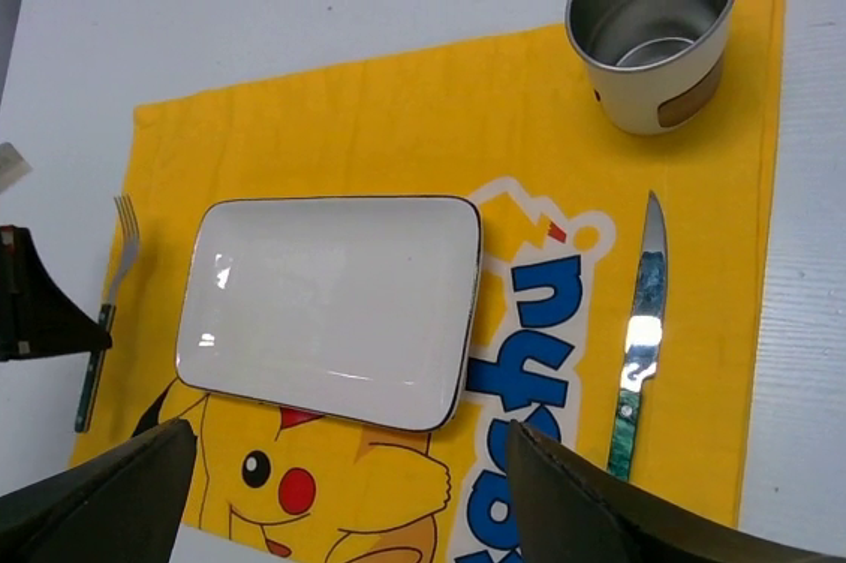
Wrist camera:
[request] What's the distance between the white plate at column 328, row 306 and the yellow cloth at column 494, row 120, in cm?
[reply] roughly 17.3cm
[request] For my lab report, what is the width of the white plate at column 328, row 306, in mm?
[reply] roughly 155mm
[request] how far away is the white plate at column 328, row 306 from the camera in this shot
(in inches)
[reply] roughly 16.8in
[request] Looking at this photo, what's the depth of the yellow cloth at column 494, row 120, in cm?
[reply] roughly 40.1cm
